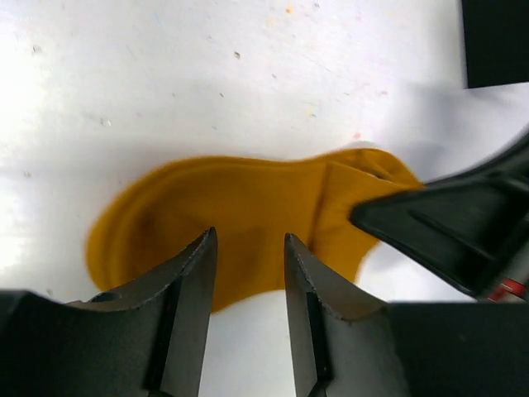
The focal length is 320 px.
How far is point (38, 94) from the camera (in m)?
0.125
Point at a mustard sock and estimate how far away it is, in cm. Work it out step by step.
Location: (256, 200)
Endpoints: (250, 159), (257, 292)
Span in the image = √((257 − 250)² + (292 − 159)²) = 133 px
True span ≈ 8.1 cm
Depth = focal length × true span / span in the image = 320 × 8.1 / 133 = 19.5 cm
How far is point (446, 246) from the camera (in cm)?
18.5
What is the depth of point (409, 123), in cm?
26.0
